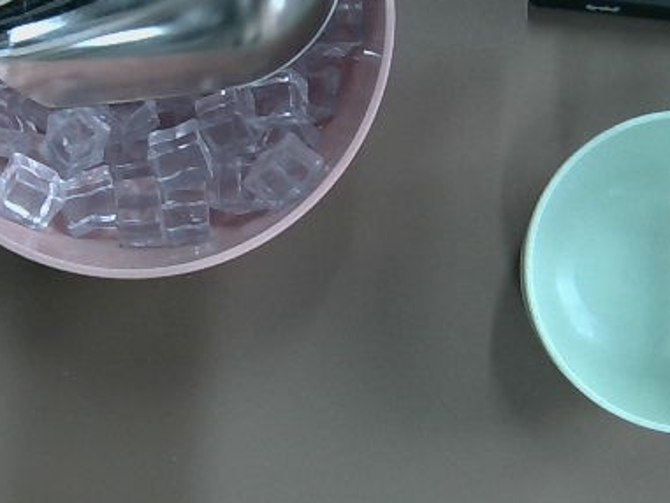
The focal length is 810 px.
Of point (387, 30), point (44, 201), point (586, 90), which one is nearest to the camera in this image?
point (387, 30)

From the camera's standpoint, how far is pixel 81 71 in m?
0.316

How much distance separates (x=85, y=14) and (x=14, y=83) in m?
0.044

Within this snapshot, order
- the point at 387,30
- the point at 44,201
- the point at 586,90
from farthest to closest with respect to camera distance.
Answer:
the point at 586,90 → the point at 44,201 → the point at 387,30

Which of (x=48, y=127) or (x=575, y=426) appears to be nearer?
(x=48, y=127)

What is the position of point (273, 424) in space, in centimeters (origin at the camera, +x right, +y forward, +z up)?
(-3.0, 39.3, -8.4)

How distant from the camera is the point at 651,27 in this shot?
42.3 cm

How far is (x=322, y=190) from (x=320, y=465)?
0.503 ft

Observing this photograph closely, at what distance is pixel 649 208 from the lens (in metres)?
0.407

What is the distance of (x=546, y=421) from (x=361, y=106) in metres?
0.185

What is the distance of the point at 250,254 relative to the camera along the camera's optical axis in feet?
1.307

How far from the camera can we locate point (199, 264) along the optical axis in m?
0.300

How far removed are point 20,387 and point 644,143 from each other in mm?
310

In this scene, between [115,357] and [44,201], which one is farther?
[115,357]

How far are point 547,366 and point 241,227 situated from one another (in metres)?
0.170

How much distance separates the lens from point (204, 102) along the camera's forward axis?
1.112ft

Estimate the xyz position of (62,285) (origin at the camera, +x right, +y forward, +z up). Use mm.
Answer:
(-134, 390, -17)

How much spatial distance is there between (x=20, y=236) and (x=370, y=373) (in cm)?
17.9

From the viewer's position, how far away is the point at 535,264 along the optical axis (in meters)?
0.361

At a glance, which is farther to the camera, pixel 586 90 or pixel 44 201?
pixel 586 90

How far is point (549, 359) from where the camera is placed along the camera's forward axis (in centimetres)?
40.7

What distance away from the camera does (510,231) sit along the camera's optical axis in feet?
1.344

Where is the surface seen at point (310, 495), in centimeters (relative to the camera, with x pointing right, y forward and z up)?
(-1.2, 39.2, -11.7)
